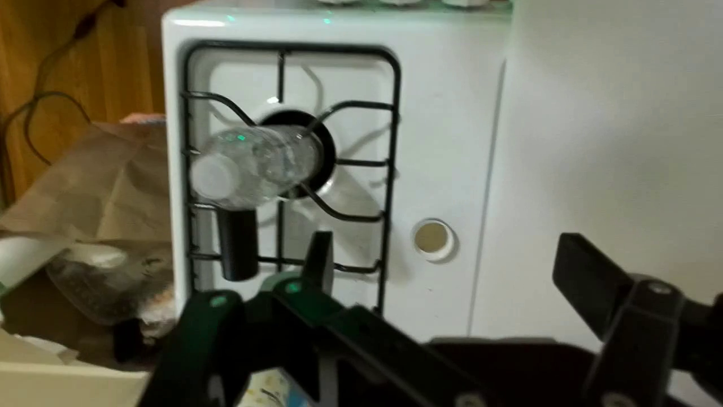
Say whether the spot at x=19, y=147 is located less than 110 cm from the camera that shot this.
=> No.
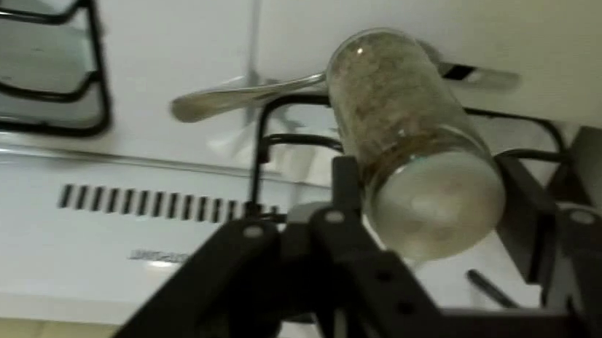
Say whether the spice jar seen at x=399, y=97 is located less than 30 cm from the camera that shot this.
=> Yes.
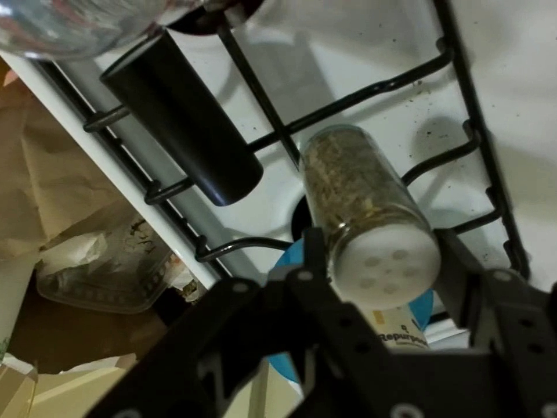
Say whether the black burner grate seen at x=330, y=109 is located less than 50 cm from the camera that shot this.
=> Yes.
